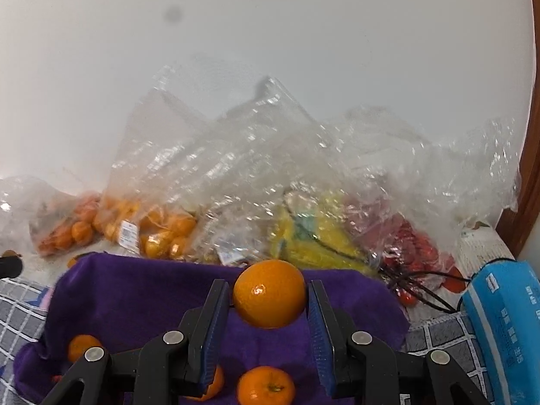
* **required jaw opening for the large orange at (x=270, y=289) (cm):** 3.1
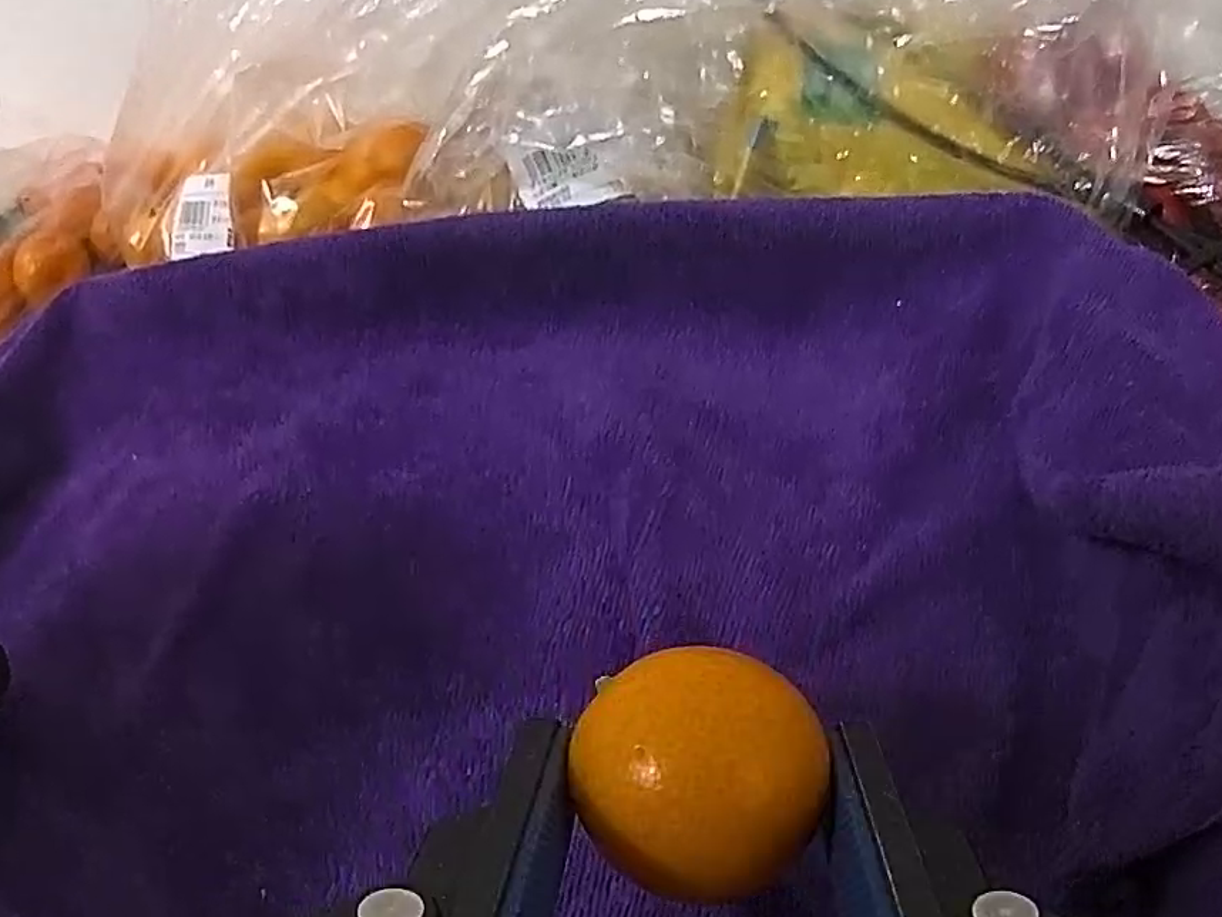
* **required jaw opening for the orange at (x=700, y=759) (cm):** 3.2
